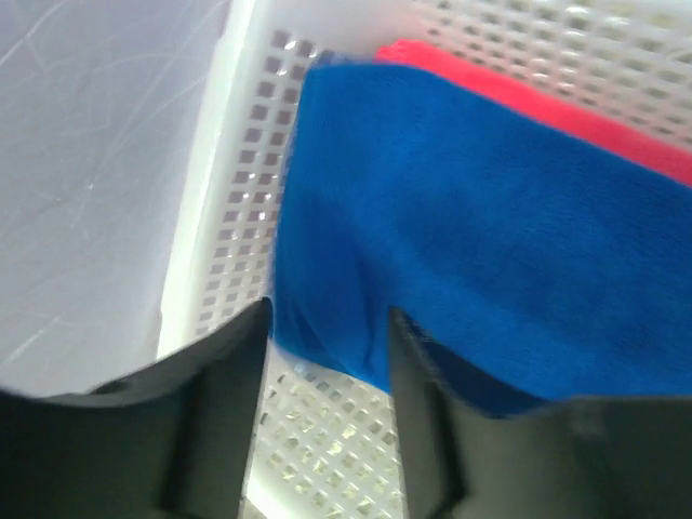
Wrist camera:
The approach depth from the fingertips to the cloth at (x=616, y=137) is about 2.7 in.
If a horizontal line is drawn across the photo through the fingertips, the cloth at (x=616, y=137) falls above it.
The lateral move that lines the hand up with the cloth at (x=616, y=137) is 4.6 in right.
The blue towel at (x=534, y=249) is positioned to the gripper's right.
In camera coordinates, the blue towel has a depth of 6.6 in.
